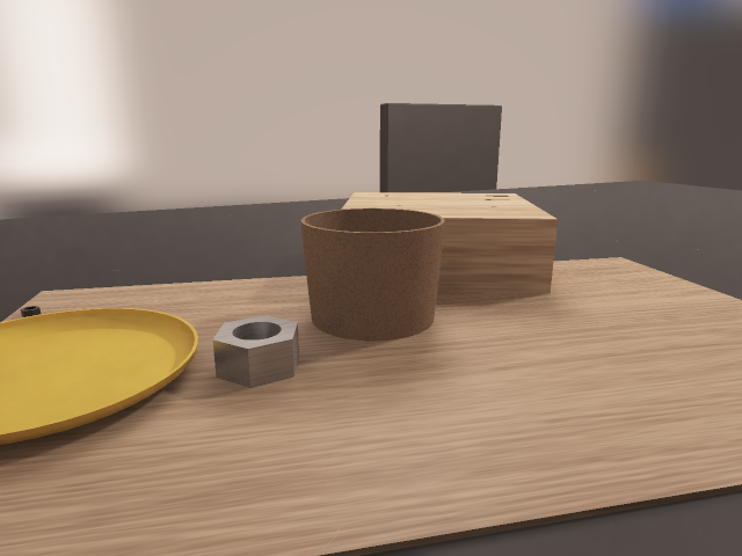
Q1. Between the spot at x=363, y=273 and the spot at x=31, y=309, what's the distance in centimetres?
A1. 22

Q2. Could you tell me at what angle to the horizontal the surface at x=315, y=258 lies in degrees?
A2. 86

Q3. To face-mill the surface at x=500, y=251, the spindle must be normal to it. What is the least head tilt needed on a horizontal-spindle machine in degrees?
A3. 0

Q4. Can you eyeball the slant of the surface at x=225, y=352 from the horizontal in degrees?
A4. 90

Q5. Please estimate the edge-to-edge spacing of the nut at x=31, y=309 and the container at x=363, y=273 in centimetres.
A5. 18

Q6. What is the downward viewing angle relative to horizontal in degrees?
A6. 16

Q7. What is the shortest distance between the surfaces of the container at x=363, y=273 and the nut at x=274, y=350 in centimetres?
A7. 3

